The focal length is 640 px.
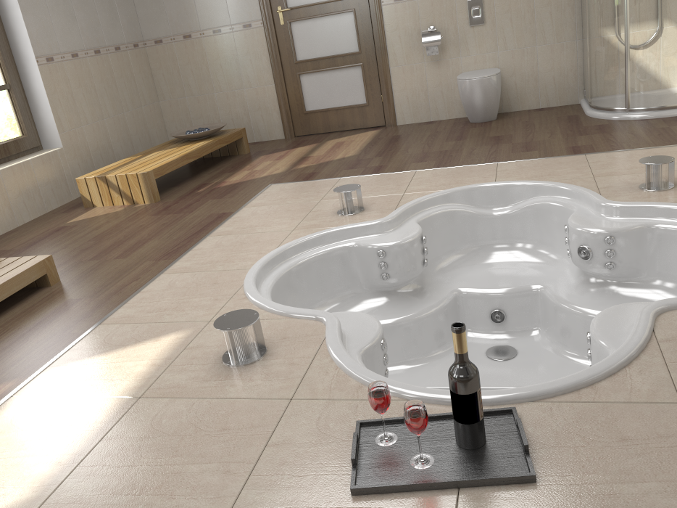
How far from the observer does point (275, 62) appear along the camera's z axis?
575 centimetres

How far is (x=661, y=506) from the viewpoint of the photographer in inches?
49.7

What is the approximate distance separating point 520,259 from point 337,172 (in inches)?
58.3

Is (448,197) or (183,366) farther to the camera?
(448,197)

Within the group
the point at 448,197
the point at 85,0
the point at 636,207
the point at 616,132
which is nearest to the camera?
the point at 636,207

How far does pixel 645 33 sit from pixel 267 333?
11.3 ft

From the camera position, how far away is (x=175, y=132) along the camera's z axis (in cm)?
551

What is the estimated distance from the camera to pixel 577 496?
132 cm

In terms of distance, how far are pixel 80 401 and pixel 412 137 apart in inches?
143

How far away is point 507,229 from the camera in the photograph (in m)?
3.46

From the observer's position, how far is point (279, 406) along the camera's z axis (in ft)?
5.94

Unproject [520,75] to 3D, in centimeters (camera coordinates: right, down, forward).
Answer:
(150, -147, 529)

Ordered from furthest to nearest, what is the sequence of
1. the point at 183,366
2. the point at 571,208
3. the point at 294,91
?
the point at 294,91 > the point at 571,208 > the point at 183,366

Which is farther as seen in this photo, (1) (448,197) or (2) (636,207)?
(1) (448,197)

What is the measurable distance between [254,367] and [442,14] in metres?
4.13

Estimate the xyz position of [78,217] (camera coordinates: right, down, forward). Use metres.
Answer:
(-1.77, -0.25, 4.38)

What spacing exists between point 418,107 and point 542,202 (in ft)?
8.34

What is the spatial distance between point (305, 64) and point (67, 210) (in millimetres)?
2406

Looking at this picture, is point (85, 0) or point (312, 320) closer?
point (312, 320)

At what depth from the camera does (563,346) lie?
9.84 feet

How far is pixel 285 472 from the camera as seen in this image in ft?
5.05

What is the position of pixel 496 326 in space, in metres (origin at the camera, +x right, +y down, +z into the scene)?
(0.79, 0.37, 3.23)

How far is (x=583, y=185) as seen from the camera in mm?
3230
